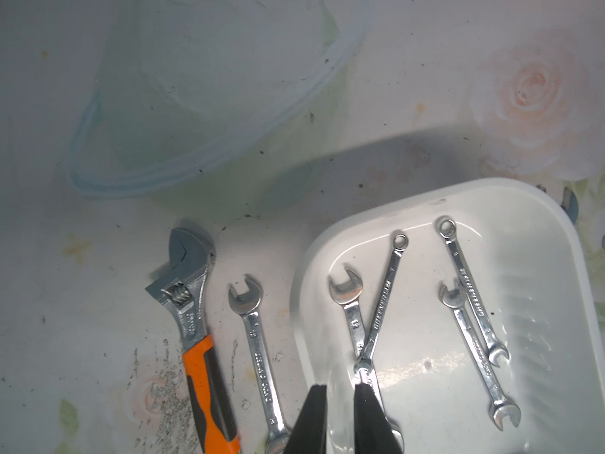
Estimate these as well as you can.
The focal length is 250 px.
Along where the gripper points, the separation between its tips and the small wrench at pixel (444, 224) is 12.3 centimetres.
Lining up the fingers on the small wrench at pixel (444, 224) means moving them 8.3 centimetres right and 0.8 centimetres up.
